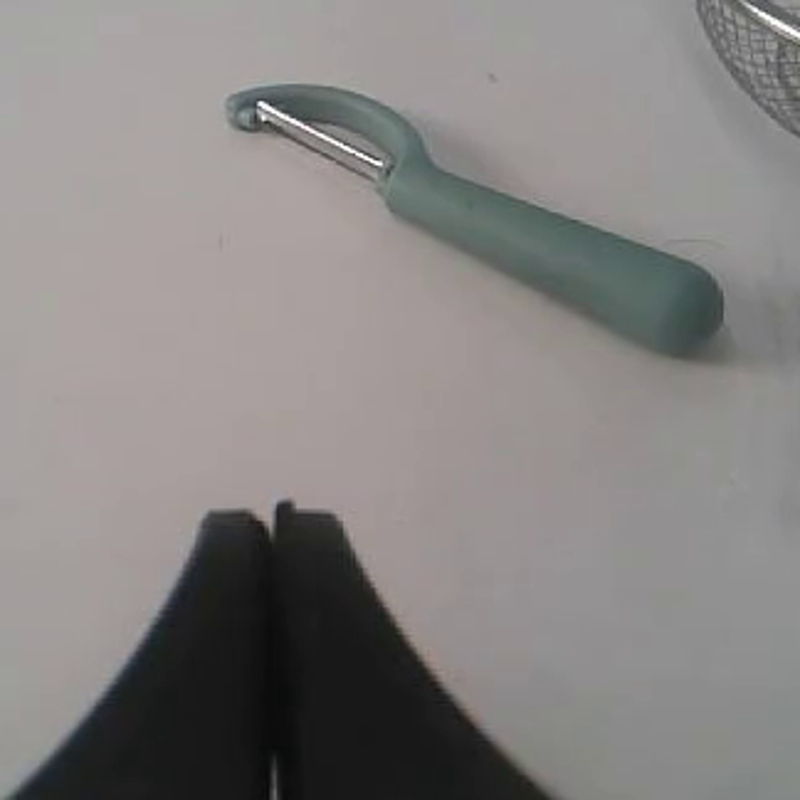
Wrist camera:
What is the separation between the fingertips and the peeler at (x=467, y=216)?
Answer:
Roughly 9 inches.
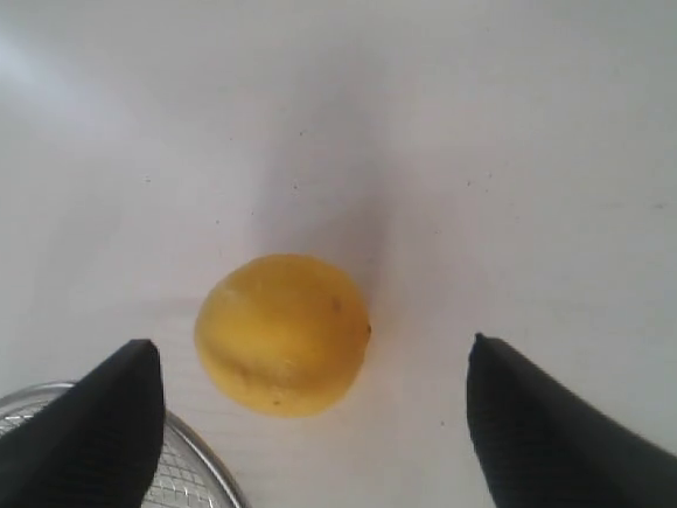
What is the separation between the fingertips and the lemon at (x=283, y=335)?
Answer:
Roughly 2 inches.
